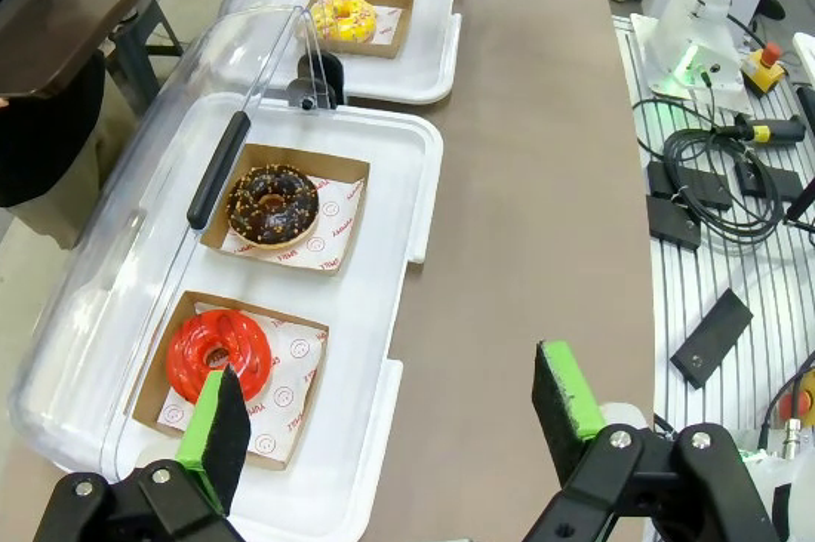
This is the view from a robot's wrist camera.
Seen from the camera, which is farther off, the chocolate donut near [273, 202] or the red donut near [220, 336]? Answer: the chocolate donut
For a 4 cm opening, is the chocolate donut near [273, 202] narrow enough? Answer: no
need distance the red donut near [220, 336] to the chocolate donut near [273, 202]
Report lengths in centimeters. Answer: 15 cm
